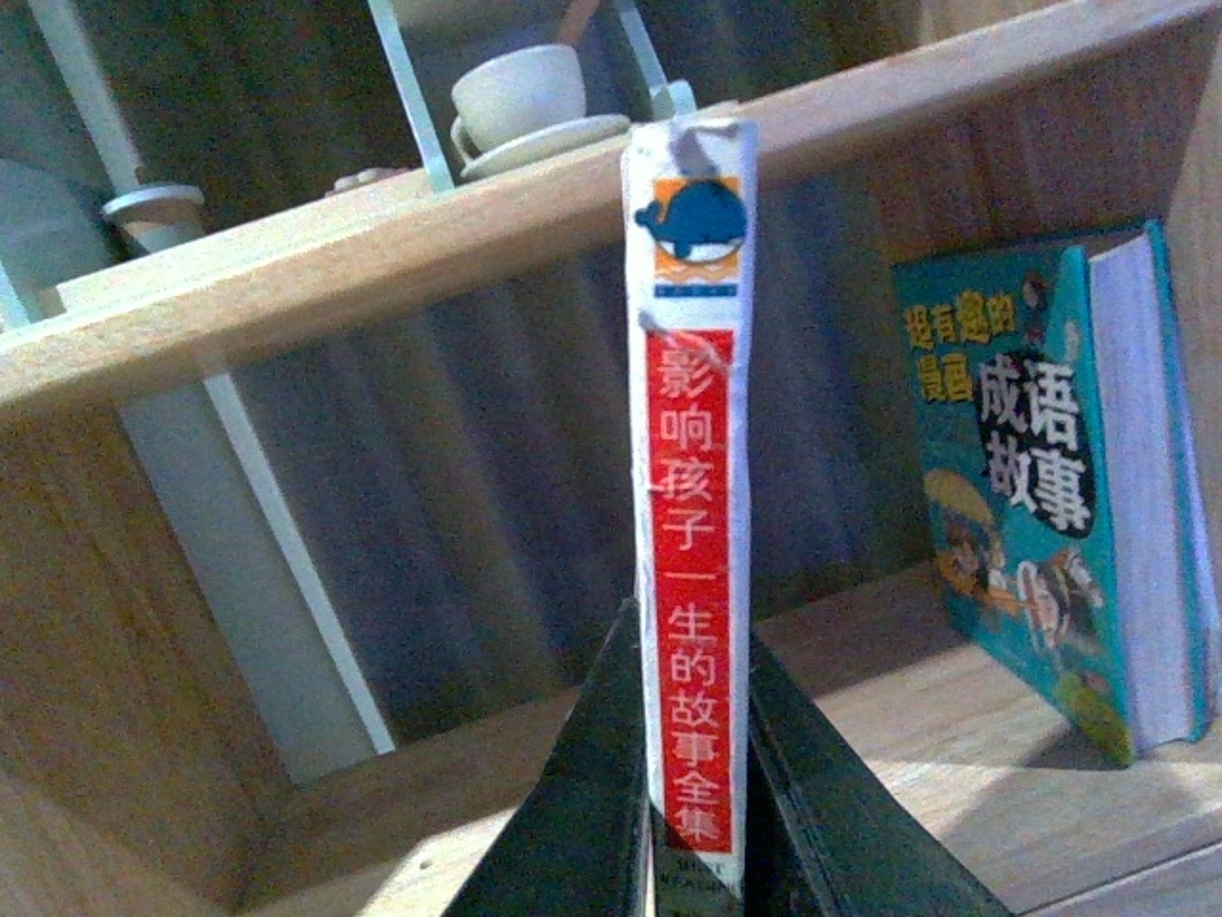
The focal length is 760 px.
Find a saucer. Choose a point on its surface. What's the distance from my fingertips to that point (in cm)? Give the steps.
Where the fingertips would meet: pixel (677, 628), depth ~ 10.2 cm
Saucer: pixel (569, 134), depth ~ 28.1 cm
Ahead = object depth - fingertip depth = 28.1 - 10.2 = 17.9 cm
Right of the fingertips ~ -2.4 cm
Down from the fingertips ~ -14.5 cm
Total distance = sqrt(ahead**2 + right**2 + down**2) = sqrt(17.9**2 + (-2.4)**2 + (-14.5)**2) = 23.2 cm
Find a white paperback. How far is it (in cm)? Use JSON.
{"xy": [690, 167], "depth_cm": 5.9}
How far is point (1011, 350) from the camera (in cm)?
36.2
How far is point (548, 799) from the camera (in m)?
0.07
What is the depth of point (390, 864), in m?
0.47
